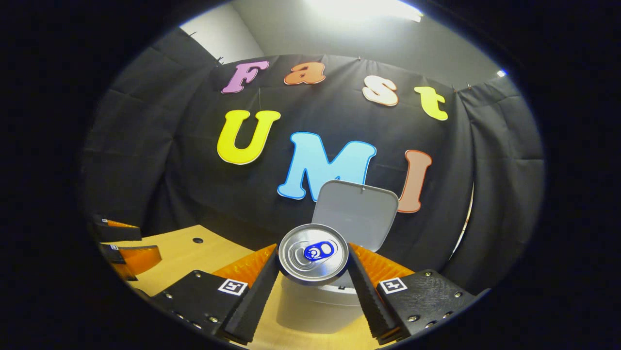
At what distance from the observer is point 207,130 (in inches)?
25.34

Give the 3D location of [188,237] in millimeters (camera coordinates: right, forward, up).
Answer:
(-581, 499, -305)

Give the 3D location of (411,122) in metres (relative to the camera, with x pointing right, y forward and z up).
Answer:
(0.442, 0.541, 0.290)

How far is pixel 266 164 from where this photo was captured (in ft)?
1.979

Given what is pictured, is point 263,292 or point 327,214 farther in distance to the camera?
point 327,214

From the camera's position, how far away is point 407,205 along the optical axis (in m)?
0.544

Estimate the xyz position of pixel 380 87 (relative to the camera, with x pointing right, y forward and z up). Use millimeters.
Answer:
(332, 569, 509)

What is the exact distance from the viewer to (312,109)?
0.594 m

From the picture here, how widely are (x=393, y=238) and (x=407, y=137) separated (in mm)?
491

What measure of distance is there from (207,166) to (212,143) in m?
0.135

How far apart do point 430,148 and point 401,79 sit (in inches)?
18.02

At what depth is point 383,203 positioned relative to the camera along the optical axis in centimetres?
29.9

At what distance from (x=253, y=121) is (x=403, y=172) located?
69.1 centimetres

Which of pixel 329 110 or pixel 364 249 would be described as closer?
pixel 364 249

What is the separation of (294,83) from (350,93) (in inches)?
10.74

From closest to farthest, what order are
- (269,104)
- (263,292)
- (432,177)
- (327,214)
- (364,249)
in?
1. (263,292)
2. (364,249)
3. (327,214)
4. (432,177)
5. (269,104)

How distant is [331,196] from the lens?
32.0cm

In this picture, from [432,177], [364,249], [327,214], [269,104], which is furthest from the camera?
[269,104]

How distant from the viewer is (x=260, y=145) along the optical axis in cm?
59.8

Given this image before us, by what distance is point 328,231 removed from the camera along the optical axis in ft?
0.447

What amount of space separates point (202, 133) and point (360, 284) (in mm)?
931

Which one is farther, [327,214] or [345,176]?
[345,176]

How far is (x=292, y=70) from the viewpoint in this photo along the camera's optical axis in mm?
624
